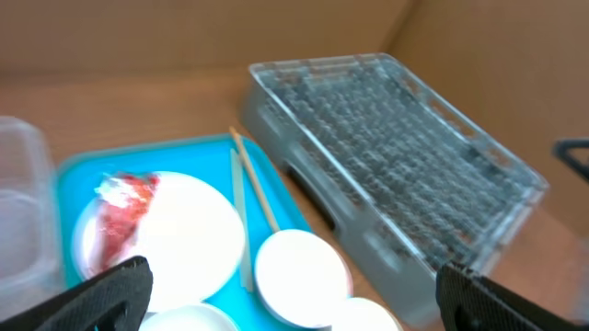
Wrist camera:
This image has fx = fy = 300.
Is the gripper currently to the right of the white bowl at (201,317), so that it must move left?
Answer: Yes
How far forward must the end effector still travel before its fingertips come level with the white bowl at (201,317) in centimetres?
Answer: Approx. 14.2 centimeters
quick check: the red snack wrapper left or right of the tool tip
Answer: Left
Robot, how far forward along the gripper's pointing direction is the red snack wrapper from your fingertips in centimetres?
Answer: Approx. 25.3 centimeters
